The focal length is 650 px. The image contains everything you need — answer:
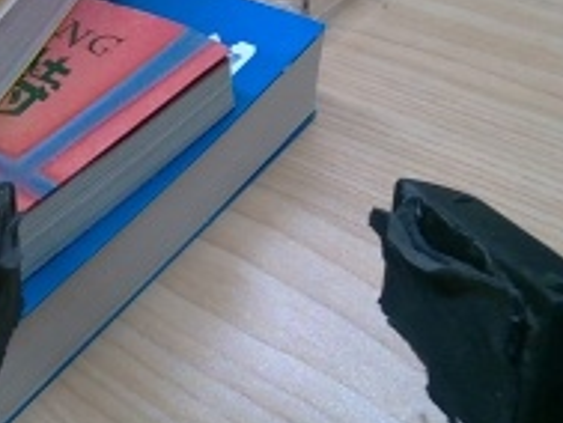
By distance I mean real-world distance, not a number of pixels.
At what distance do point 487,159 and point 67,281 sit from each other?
0.132 m

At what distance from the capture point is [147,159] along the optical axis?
15.3 centimetres

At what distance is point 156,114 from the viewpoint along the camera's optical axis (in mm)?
147

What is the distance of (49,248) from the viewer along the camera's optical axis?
13.9 centimetres

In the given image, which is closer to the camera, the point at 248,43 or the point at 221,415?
the point at 221,415

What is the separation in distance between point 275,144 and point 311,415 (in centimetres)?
8.4

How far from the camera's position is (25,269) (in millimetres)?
136

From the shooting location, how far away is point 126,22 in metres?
0.168

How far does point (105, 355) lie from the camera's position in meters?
0.163

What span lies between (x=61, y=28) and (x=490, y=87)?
0.467 feet

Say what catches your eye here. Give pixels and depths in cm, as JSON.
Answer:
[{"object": "red book", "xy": [99, 90], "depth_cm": 15.1}, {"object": "blue book", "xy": [218, 165], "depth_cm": 17.7}]

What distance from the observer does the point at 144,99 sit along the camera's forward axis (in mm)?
148

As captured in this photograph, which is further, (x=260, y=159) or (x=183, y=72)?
(x=260, y=159)

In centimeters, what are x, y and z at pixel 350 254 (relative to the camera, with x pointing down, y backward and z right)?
(1.2, -18.6, 1.8)

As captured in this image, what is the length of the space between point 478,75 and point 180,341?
139 mm

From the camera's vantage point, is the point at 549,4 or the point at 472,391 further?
the point at 549,4

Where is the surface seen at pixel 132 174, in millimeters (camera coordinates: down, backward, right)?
(-9, -151, -36)

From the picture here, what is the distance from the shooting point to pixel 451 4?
263 millimetres
